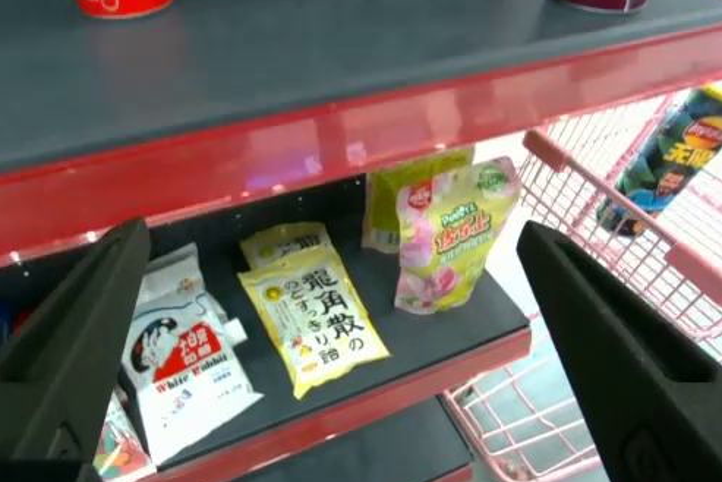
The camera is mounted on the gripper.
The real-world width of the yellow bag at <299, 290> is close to 0.13 m.
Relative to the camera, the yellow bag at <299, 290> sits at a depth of 0.64 m.
